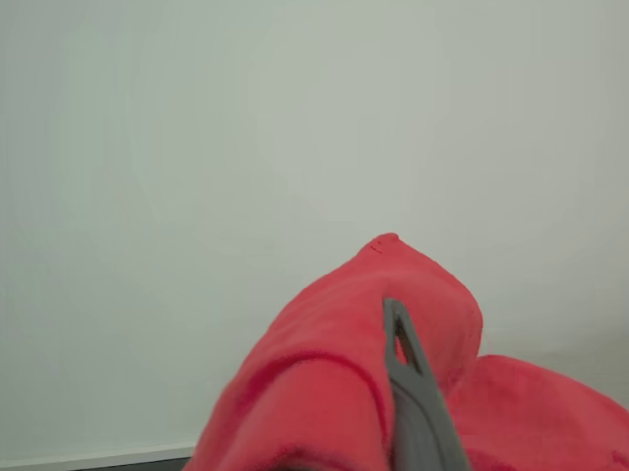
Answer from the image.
<question>Please report the distance between the lens and the surface at (622, 310). [mm]</question>
<answer>Estimated at 715mm.</answer>
<question>depth of the surface at (248, 338)
[mm]</question>
<answer>It's 678mm away.</answer>
<question>Quick one: depth of the surface at (431, 29)? [mm]</question>
<answer>590mm, roughly.</answer>
<question>Depth of the surface at (392, 41) from the viewer? [mm]</question>
<answer>The surface at (392, 41) sits about 592mm away.</answer>
<question>The surface at (27, 88) is how far from the camera? [mm]</question>
<answer>About 584mm from the camera.</answer>
